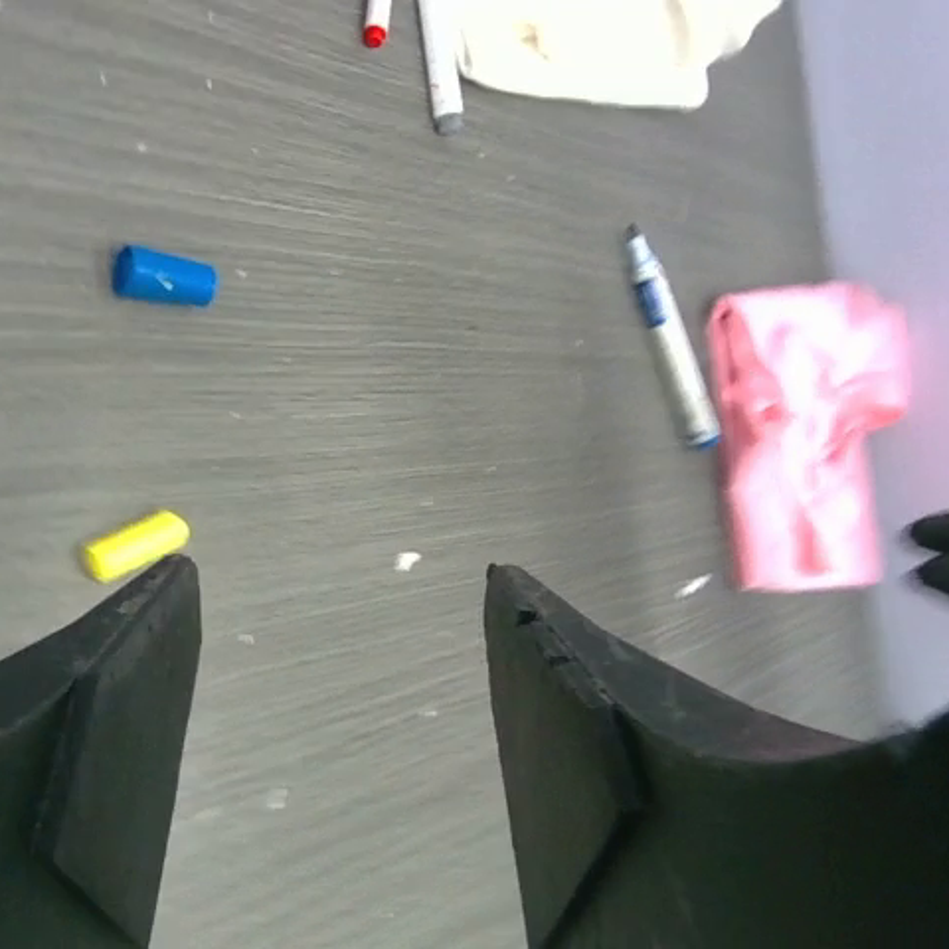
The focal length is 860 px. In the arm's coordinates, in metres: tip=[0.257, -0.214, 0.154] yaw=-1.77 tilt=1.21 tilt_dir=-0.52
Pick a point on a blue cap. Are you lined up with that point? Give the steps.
Blue cap: at (159, 277)
Spot straight below the gripper: (45, 619)
Offset right in the image: about 0.021 m
Offset up in the image: about 0.108 m
Image right, in the arm's axes = (cos(yaw), sin(yaw)) = (cos(-1.77), sin(-1.77)) = (-0.198, -0.980)
Image up, in the arm's axes = (-sin(yaw), cos(yaw)) = (0.980, -0.198)
Move = offset right * image right + offset up * image up = 0.021 * (-0.198, -0.980) + 0.108 * (0.980, -0.198) = (0.102, -0.042) m
New position = tip + move = (0.257, -0.214) + (0.102, -0.042) = (0.359, -0.256) m
Length of the move = sqrt(0.102^2 + (-0.042)^2) = 0.110 m
Lined up (within 0.02 m)? 0.110 >= 0.02, so no
